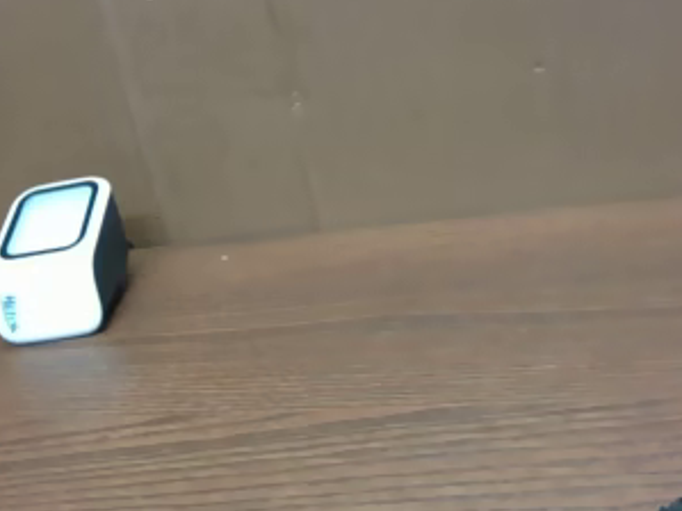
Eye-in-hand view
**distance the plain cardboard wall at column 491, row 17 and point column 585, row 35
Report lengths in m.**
approx. 0.068 m

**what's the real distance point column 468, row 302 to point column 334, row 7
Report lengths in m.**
approx. 0.247 m

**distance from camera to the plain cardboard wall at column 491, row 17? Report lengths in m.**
approx. 0.547 m

